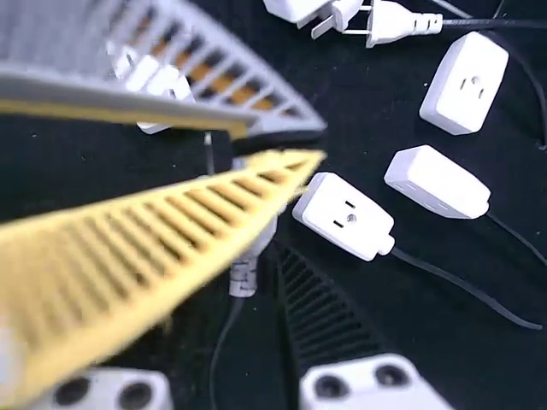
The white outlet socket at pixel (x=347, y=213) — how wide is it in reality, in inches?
1.2in

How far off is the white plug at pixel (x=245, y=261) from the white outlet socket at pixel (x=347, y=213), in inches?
3.7in

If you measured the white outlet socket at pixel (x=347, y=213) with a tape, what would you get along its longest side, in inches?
2.2in

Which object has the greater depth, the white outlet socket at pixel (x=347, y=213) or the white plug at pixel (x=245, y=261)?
the white outlet socket

